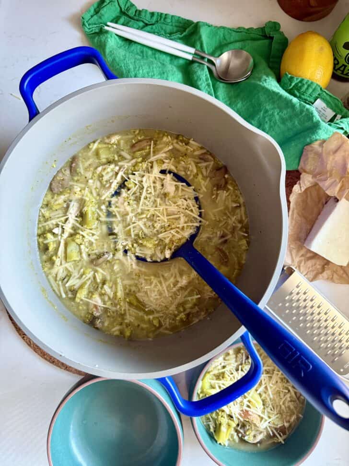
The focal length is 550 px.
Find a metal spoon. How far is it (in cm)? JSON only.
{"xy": [220, 65], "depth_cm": 65.5}
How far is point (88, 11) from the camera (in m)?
0.65
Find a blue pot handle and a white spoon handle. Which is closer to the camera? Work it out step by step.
Blue pot handle: pixel (221, 395), depth ≈ 55.1 cm
White spoon handle: pixel (154, 38), depth ≈ 64.4 cm
Depths: 55.1 < 64.4
Closer to the camera: blue pot handle
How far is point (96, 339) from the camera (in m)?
0.60
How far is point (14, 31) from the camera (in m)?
0.66
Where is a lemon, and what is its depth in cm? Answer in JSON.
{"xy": [308, 58], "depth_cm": 62.7}
